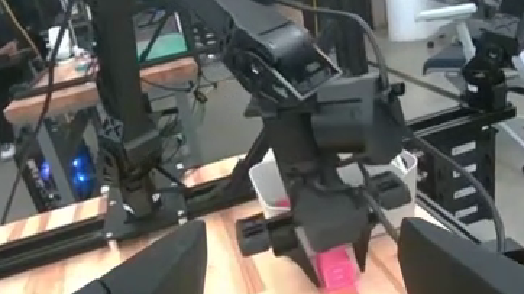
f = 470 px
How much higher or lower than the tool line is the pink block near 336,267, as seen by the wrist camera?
23.2 centimetres down
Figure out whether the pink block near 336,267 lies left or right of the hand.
right
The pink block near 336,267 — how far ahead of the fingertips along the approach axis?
~34.6 centimetres
